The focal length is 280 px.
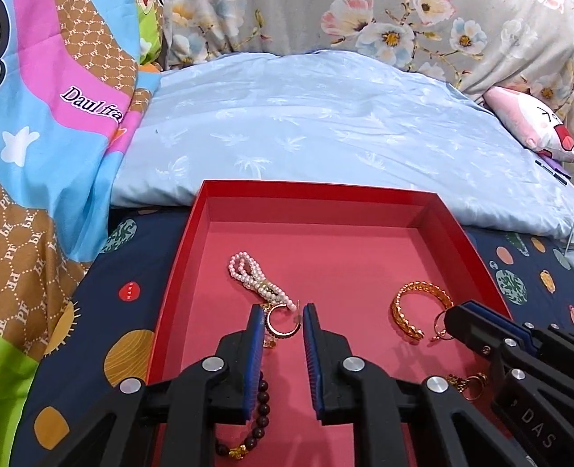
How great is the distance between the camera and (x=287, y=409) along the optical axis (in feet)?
0.48

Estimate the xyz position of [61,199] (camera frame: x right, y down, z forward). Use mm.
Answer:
(-212, -34, 193)

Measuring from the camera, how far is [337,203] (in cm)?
26.2

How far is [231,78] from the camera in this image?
0.60 metres

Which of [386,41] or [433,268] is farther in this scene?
[386,41]

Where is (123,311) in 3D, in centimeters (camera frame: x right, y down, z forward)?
(-13.1, 6.2, 18.6)

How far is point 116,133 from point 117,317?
0.821 ft

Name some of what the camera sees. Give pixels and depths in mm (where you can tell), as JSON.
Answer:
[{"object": "gold hoop earring", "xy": [282, 324]}, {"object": "pearl bracelet", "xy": [257, 278]}, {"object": "red tray", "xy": [438, 222], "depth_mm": 252}]

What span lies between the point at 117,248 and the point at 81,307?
0.07 m

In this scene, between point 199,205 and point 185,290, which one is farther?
point 199,205

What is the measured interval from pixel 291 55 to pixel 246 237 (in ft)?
2.85

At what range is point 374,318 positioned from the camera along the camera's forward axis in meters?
0.20

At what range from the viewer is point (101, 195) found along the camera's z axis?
0.797 feet

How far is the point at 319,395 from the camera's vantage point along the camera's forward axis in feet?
0.22

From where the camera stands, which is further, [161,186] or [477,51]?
[477,51]

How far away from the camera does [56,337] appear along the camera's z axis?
0.514 ft

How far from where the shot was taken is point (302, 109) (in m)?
0.44

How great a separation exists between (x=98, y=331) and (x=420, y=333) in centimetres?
25.3
